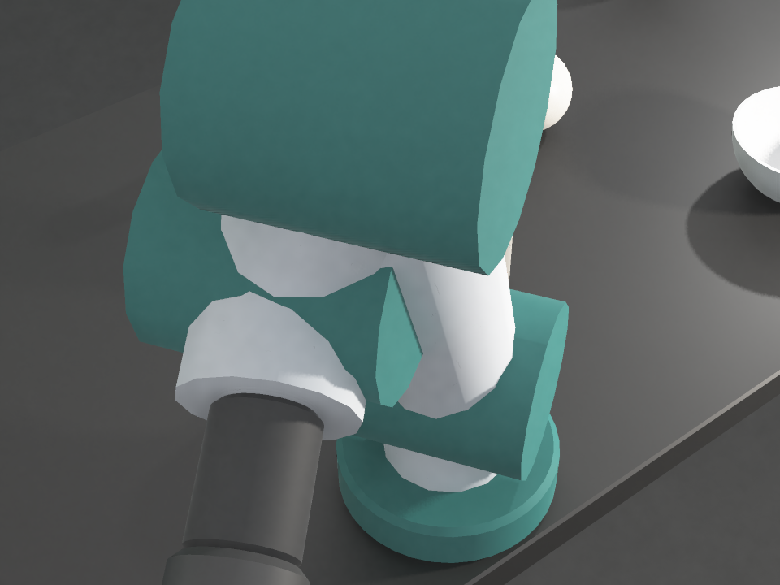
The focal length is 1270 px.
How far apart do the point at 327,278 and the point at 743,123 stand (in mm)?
599

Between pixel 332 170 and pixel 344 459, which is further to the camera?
pixel 344 459

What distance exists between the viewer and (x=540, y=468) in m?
0.764

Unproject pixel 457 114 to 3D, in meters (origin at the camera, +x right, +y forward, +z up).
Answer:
(0.021, 0.400, 0.056)

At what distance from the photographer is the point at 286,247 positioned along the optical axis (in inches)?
19.01

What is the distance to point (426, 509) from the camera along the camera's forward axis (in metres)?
0.743

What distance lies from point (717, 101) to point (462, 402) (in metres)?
0.523

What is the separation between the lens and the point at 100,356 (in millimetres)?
880

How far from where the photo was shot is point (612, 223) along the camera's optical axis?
0.969m

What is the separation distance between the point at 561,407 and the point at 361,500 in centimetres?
16.5

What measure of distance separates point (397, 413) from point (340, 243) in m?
0.240

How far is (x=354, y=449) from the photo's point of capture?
77.5 cm

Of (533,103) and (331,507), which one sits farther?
(331,507)

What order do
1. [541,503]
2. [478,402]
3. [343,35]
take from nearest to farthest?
1. [343,35]
2. [478,402]
3. [541,503]

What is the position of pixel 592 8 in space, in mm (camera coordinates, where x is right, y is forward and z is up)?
(189, 1179, 264)

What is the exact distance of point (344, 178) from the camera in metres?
0.419

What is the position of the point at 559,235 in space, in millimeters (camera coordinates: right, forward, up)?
(128, 961, 43)

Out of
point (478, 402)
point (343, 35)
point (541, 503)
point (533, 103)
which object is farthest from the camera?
point (541, 503)

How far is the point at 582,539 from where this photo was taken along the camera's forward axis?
162.1cm

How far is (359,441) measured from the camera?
0.780 metres

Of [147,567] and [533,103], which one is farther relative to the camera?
[147,567]

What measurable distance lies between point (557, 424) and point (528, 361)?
0.169 meters
